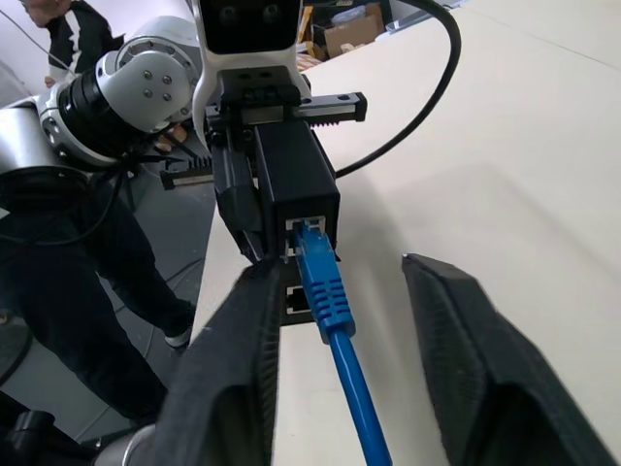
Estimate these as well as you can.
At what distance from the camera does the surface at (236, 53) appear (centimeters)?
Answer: 16.2
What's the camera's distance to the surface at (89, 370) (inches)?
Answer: 33.4
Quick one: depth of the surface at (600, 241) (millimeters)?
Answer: 206
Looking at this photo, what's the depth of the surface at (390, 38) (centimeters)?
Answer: 56.9
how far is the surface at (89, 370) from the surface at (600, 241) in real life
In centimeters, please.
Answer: 95.9
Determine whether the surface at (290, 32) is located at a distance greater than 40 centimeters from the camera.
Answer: no
